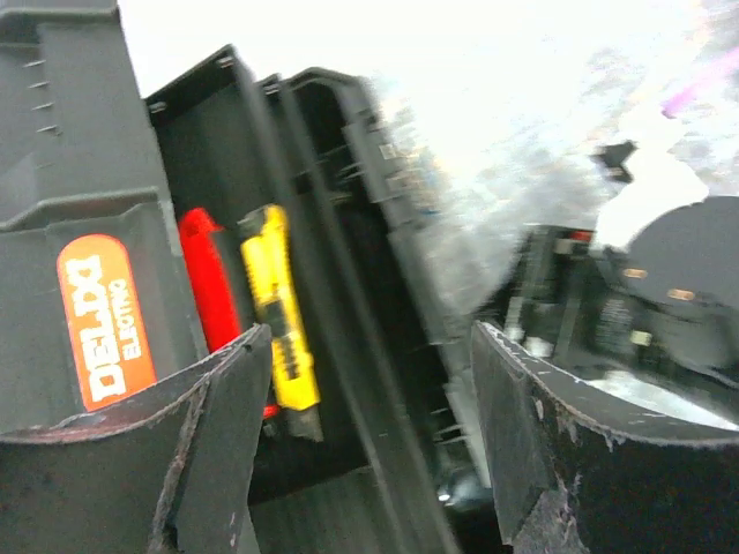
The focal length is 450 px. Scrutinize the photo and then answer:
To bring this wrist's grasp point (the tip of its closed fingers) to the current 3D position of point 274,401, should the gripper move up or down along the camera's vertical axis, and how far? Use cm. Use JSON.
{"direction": "down", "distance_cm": 6.4}

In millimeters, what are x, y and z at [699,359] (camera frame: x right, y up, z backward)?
(136, -34, -188)

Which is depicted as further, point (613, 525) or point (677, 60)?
point (677, 60)

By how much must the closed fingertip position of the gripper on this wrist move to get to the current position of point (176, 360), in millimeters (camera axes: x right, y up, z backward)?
(-112, -27, -107)

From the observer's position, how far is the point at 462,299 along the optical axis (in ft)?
1.396

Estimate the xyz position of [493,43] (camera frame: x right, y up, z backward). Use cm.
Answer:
(12.0, 24.0, -45.9)

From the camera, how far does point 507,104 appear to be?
44.4 cm

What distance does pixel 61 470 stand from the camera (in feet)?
0.167

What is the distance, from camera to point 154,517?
7.2cm

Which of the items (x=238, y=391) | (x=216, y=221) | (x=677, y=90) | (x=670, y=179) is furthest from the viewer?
(x=677, y=90)

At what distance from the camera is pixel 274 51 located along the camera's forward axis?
53.0 cm

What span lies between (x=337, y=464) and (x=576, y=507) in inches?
9.94

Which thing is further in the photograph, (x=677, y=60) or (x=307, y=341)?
(x=677, y=60)

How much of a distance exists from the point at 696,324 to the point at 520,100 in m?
0.328

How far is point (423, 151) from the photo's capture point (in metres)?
0.460

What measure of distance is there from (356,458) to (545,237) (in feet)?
0.610

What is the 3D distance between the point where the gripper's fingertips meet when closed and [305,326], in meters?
0.177

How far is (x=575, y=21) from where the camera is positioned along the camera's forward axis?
0.439 meters

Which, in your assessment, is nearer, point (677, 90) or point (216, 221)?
point (216, 221)

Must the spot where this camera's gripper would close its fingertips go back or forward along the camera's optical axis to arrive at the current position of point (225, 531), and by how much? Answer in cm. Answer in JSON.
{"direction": "back", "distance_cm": 4.6}

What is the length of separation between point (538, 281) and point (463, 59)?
29.8cm

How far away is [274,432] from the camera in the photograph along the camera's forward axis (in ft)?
1.030

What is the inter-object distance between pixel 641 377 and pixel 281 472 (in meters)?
0.235

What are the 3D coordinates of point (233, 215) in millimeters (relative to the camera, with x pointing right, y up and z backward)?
(-111, 49, -351)

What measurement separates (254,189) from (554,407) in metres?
0.310

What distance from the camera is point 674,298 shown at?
0.566 feet

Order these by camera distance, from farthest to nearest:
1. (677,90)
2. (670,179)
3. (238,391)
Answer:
(677,90)
(670,179)
(238,391)
